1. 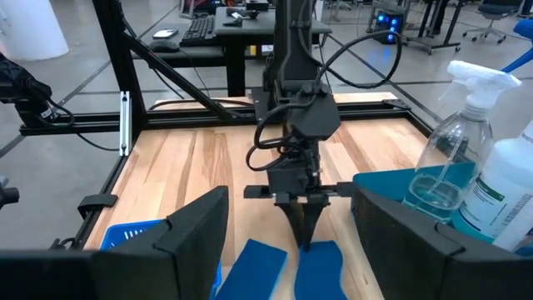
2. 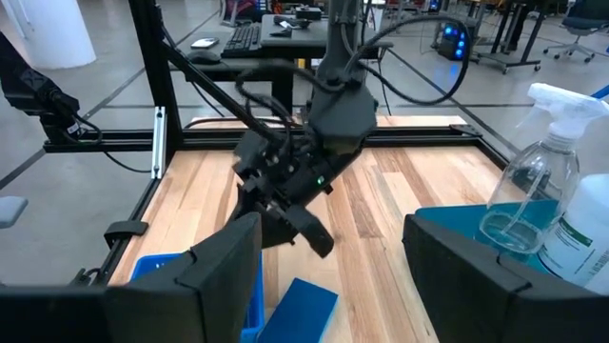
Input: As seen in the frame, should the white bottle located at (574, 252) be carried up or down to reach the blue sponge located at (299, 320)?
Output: Down
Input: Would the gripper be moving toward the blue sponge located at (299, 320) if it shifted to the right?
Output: No
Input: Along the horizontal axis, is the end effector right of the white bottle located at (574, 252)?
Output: No
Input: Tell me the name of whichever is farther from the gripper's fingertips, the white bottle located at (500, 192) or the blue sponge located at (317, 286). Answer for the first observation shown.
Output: The white bottle
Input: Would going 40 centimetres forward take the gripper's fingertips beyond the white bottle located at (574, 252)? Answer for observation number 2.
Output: Yes
